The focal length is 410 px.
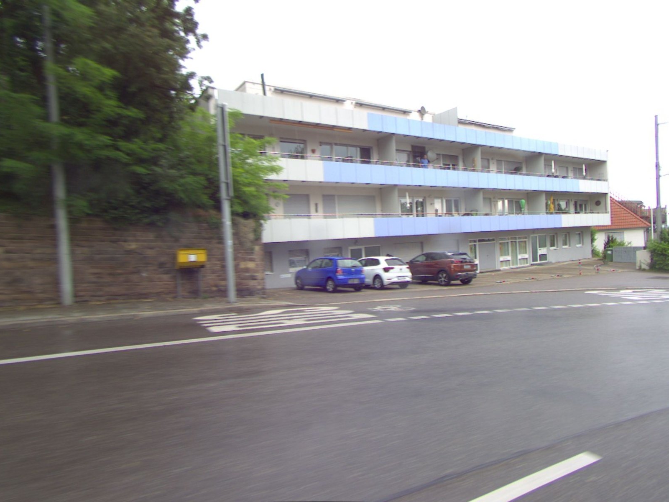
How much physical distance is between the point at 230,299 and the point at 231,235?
3.00 m

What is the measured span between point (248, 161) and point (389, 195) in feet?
35.4

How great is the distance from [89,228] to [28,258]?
160cm

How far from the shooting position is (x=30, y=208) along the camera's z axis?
417 inches

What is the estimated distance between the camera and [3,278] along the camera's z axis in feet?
33.4

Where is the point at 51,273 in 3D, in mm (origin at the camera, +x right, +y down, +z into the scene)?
(-7586, 581, 10783)

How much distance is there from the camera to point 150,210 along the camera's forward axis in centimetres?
1228

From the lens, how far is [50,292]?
35.3 feet

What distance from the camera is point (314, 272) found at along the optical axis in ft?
58.8

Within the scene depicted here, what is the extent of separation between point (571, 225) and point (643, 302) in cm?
2805

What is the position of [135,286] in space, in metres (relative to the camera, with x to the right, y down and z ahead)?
(-5.86, 1.01, 11.95)

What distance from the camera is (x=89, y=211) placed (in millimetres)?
11352

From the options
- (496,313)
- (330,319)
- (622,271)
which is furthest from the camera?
(622,271)

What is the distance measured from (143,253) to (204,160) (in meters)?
4.56

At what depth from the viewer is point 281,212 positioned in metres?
20.9

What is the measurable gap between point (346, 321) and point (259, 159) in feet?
31.1

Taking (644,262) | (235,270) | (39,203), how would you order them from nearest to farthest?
1. (39,203)
2. (235,270)
3. (644,262)

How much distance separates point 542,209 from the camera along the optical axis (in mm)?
32337

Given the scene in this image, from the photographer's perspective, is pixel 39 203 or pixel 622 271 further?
pixel 622 271

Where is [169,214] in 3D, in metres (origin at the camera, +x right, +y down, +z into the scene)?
(-5.09, -1.07, 12.53)

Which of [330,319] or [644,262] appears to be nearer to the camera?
[330,319]

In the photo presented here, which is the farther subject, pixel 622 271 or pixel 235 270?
pixel 622 271

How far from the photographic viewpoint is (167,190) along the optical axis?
12.3 meters
